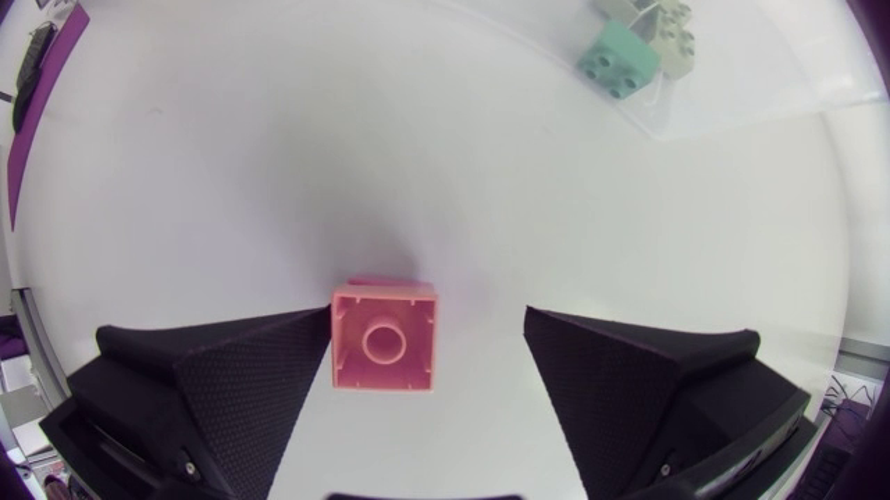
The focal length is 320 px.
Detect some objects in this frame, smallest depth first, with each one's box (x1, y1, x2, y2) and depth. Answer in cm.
1. pink toy block: [331, 276, 437, 390]; 9.7 cm
2. teal toy block: [578, 21, 661, 99]; 10.8 cm

